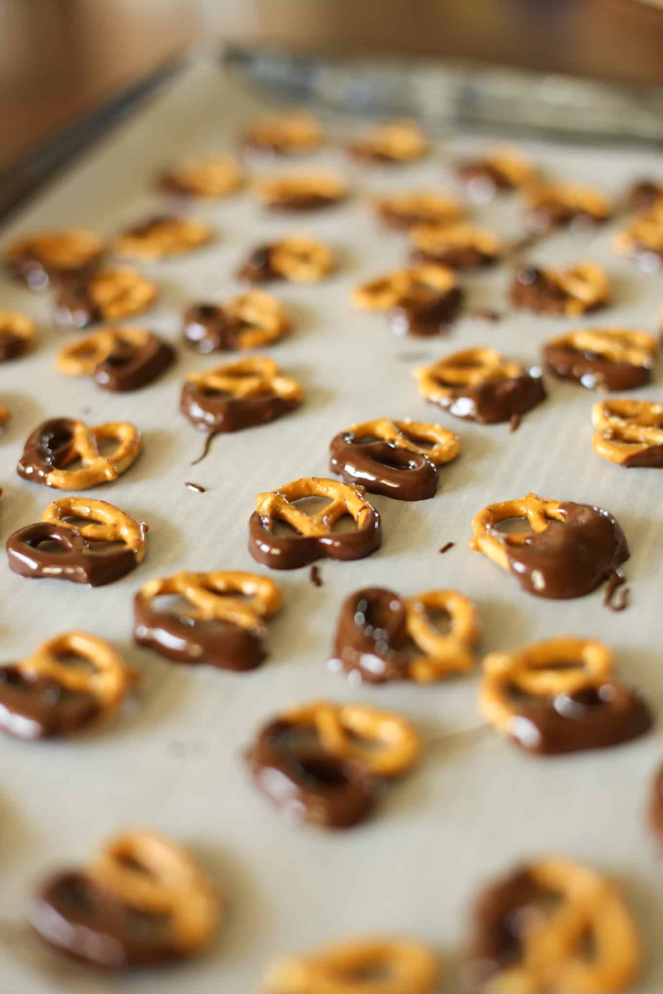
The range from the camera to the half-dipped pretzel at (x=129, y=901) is 395 millimeters.
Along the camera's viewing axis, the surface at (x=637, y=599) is 480 millimeters out.
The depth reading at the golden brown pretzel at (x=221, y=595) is 495 millimeters.
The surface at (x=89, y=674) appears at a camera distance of 462 millimeters.
